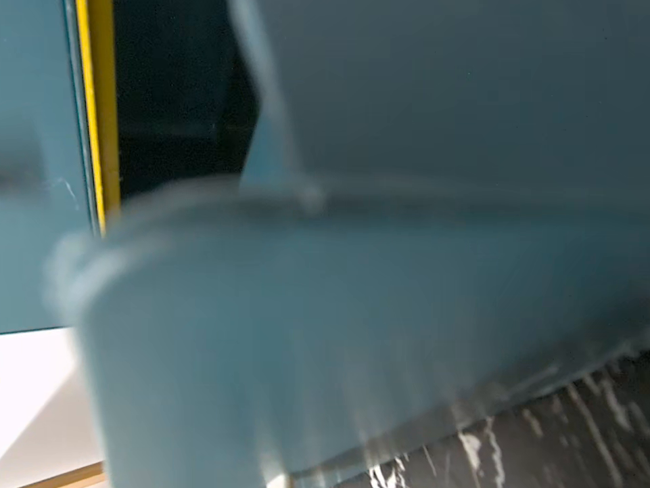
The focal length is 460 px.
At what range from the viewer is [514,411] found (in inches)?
3.70

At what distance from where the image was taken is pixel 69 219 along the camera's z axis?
0.133 meters

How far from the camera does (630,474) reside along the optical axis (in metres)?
0.074

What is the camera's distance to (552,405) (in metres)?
0.086

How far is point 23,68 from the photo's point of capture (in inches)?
3.68

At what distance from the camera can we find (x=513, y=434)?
94 millimetres

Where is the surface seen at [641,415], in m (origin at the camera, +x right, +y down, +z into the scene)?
(0.049, 0.025, 0.073)

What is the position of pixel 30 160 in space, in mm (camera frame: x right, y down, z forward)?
(-76, -20, 112)

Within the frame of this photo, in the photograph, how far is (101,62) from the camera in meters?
0.098

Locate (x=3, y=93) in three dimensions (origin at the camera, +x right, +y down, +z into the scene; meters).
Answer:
(-0.070, -0.030, 0.096)

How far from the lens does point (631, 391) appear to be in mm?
75

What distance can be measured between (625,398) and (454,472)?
48 mm

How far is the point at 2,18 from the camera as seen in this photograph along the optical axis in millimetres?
85
